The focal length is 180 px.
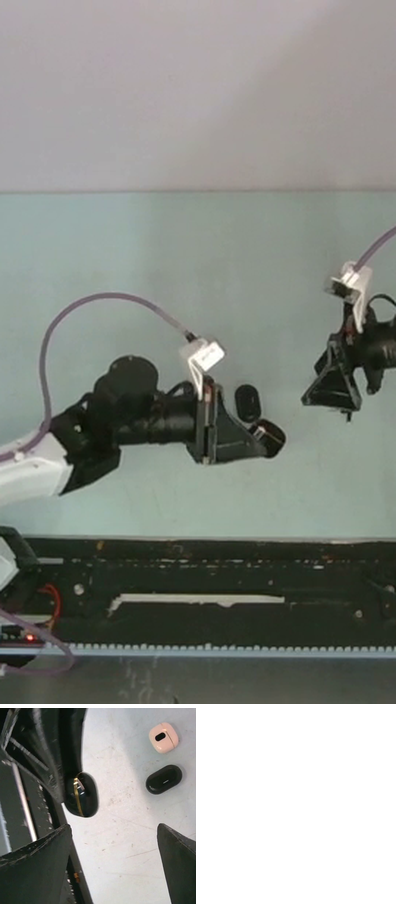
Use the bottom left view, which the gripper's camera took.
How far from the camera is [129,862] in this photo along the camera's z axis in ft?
1.076

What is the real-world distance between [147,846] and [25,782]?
12.26 inches

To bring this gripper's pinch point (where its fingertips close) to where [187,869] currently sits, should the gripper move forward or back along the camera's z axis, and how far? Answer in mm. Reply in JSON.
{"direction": "back", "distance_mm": 66}

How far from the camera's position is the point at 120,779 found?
350 millimetres

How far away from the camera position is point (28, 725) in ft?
0.552

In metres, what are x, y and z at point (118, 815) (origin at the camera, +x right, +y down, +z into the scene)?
(0.041, 0.019, 0.344)

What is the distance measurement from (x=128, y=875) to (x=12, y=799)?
315mm

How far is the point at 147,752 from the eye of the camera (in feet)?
1.103

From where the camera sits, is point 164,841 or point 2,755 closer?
point 164,841

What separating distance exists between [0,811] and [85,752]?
9.85 inches

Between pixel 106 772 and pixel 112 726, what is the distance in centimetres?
10.0

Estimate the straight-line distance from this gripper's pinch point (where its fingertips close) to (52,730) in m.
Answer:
0.101

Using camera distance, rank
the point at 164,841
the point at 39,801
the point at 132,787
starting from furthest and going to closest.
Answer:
1. the point at 39,801
2. the point at 132,787
3. the point at 164,841

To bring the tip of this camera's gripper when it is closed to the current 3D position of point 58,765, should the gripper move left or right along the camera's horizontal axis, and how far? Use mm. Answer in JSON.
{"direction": "left", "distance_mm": 52}

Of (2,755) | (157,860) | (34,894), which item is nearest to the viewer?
(34,894)

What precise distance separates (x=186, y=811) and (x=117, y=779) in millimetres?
145

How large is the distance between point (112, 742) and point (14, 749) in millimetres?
222

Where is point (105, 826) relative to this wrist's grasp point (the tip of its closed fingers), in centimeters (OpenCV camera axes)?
(0.2, 2.2, 20.3)

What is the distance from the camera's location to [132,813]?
0.335 meters

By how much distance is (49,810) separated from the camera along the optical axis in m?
0.399

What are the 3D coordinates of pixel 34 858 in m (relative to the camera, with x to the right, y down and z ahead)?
(-0.029, 0.025, 0.085)

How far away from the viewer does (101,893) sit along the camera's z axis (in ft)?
1.119

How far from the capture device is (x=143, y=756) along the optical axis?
0.338m

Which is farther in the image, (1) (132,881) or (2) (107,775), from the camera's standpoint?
(2) (107,775)

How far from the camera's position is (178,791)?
12.16 inches

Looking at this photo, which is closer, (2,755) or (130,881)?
(130,881)

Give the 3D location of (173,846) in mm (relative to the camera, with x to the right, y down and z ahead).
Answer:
(46, 25, 102)
